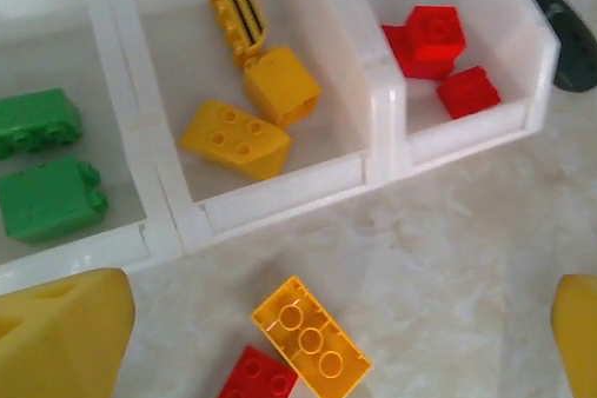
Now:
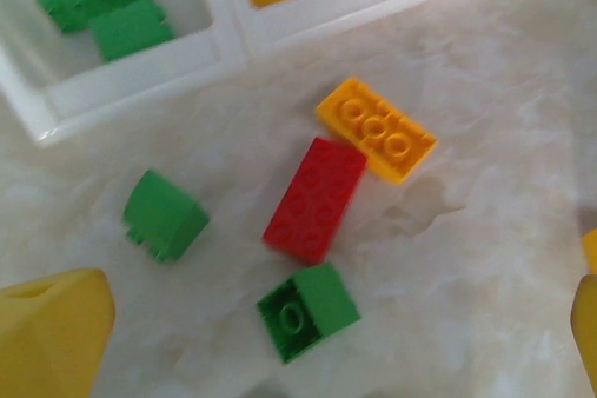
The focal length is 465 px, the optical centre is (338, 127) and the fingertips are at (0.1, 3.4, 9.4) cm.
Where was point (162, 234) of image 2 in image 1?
out of view
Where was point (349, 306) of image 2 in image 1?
out of view
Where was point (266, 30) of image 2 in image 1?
[206, 224]
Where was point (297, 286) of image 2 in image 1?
out of view
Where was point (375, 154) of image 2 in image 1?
[307, 374]
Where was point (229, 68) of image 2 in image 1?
[159, 261]
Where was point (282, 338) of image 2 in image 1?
out of view
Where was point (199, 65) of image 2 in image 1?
[126, 259]
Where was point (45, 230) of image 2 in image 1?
out of view
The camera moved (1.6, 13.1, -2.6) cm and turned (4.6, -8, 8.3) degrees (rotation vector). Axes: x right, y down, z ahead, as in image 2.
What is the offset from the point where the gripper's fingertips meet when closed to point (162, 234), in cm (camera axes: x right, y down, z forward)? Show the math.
In image 1: out of view, so can't triangulate
Depth ≈ 22.6 cm
Right of the camera = (x - centre x) * depth / focal length = (162 - 338) * 22.6 / 465 = -8.6 cm
Down from the camera = (y - centre y) * depth / focal length = (234 - 127) * 22.6 / 465 = 5.2 cm
Offset = (right, down, depth) - fingertips = (-8.6, 5.2, 22.6) - (0.1, 3.4, 9.4) = (-8.7, 1.8, 13.2) cm
Between the fingers? no
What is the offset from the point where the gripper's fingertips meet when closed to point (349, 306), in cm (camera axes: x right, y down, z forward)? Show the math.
In image 1: out of view, so can't triangulate
Depth ≈ 22.0 cm
Right of the camera = (x - centre x) * depth / focal length = (349 - 338) * 22.0 / 465 = 0.5 cm
Down from the camera = (y - centre y) * depth / focal length = (306 - 127) * 22.0 / 465 = 8.5 cm
Offset = (right, down, depth) - fingertips = (0.5, 8.5, 22.0) - (0.1, 3.4, 9.4) = (0.4, 5.1, 12.6) cm
Between the fingers? no
